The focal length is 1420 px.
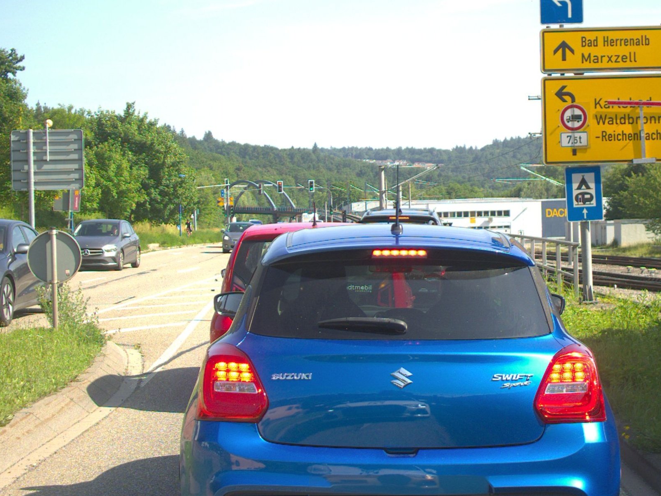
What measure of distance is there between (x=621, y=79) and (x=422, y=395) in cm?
1461

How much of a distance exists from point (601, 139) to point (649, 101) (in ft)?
2.66

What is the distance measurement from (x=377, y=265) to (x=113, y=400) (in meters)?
6.54

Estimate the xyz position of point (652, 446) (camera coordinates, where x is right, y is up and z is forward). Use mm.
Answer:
(1910, -1169, 8399)

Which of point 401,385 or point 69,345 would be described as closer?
point 401,385

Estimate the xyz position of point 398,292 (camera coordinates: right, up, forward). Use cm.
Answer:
(26, -17, 540)

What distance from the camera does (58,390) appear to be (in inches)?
432

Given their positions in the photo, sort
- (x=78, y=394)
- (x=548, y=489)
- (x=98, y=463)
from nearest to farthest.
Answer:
(x=548, y=489)
(x=98, y=463)
(x=78, y=394)

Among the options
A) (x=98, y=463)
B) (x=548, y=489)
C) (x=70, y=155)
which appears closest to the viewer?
(x=548, y=489)

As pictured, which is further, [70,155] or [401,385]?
[70,155]

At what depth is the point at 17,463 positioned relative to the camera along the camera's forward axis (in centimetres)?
869

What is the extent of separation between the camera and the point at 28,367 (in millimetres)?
12157

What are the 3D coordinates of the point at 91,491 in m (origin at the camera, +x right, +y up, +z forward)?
(-1.34, -1.36, 7.98)

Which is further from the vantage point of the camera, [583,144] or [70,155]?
[70,155]

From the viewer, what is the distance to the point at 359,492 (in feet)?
17.2

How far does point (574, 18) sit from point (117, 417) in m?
10.6

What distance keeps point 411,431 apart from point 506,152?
1444cm

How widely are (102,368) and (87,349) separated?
731 millimetres

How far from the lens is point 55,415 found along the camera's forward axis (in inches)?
401

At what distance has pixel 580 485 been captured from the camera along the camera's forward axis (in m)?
5.20

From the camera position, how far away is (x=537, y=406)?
5235mm

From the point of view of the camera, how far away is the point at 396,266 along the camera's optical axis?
5575mm

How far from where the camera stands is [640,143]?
19.1 metres
